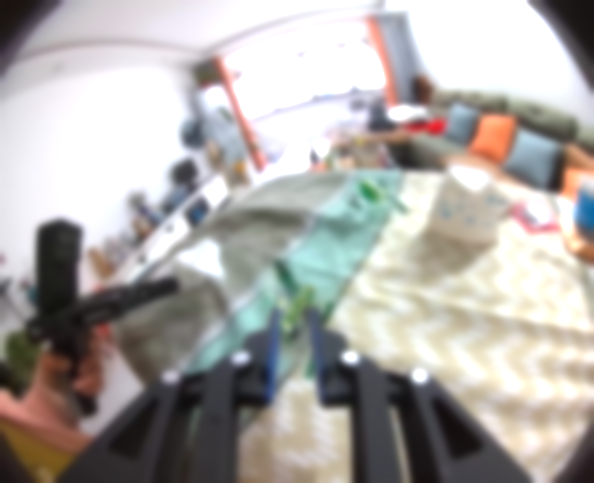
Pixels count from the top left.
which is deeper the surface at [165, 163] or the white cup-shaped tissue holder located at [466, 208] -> the surface at [165, 163]
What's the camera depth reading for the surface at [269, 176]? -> ~3.1 m
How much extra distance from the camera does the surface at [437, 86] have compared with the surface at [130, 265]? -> ~0.6 m
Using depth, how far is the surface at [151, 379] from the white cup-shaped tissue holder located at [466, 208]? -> ~0.4 m
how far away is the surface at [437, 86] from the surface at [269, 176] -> ~2.8 m
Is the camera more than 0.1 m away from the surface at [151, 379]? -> yes
